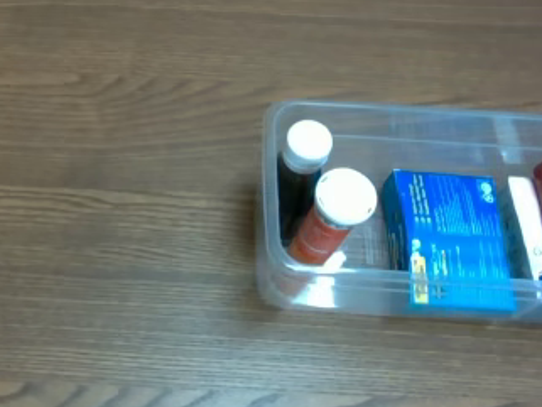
Taking depth into account, what's the distance between the spot at column 193, row 80 and the spot at column 480, row 254, in cm? Tell me briefly.
Answer: Straight line: 28.4 cm.
If you measured from the camera, how much farther would the spot at column 193, row 80 be than the spot at column 54, row 191, in cm? Tell me briefly.
Answer: About 8.2 cm further away.
Verify: the spot at column 149, row 59 has smaller depth from the camera than the spot at column 537, row 2. True or false?
Answer: True.
